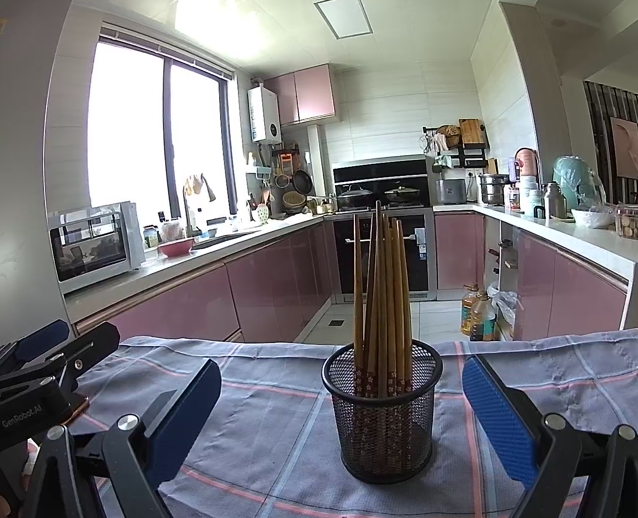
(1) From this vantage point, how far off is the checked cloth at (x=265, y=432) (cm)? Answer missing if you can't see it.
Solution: 27 cm
